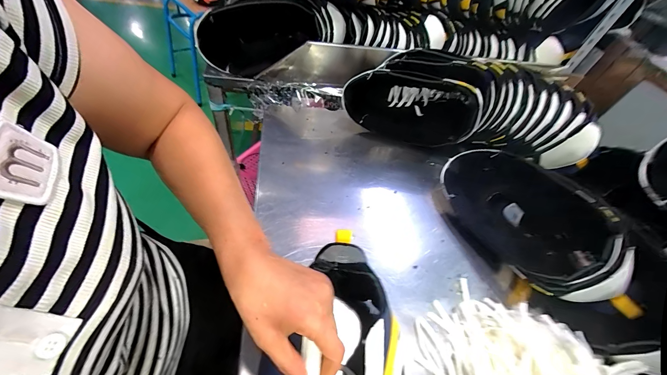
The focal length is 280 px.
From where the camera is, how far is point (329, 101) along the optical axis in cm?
60.4

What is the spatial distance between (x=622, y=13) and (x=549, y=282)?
58.9 centimetres

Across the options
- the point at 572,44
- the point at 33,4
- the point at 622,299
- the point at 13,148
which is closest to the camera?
the point at 13,148

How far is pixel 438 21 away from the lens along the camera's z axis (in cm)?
60.1

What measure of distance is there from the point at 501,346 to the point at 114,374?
36.8cm

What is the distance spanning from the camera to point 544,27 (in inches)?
24.17

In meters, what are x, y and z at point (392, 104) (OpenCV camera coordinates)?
(0.114, -0.160, 0.547)

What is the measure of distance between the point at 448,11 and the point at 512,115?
0.878ft

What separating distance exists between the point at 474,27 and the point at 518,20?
88 mm

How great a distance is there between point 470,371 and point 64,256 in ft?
1.21

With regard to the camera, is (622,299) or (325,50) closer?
(622,299)

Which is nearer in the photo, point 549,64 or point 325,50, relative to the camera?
point 325,50

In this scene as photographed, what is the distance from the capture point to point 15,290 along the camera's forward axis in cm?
13.6

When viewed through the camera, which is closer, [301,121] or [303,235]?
[303,235]

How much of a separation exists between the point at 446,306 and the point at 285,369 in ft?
0.71

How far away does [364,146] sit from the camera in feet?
1.73

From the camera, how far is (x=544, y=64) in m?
0.64

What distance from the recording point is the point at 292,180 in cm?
46.9

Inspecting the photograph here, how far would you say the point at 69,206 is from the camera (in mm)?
166

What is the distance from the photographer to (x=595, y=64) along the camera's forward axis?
0.65 metres

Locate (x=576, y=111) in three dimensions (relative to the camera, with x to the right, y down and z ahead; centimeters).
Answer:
(41.7, -13.1, 48.4)

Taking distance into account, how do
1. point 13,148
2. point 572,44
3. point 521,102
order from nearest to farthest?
1. point 13,148
2. point 521,102
3. point 572,44

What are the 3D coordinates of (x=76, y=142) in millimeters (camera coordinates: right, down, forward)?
(-165, -29, 182)
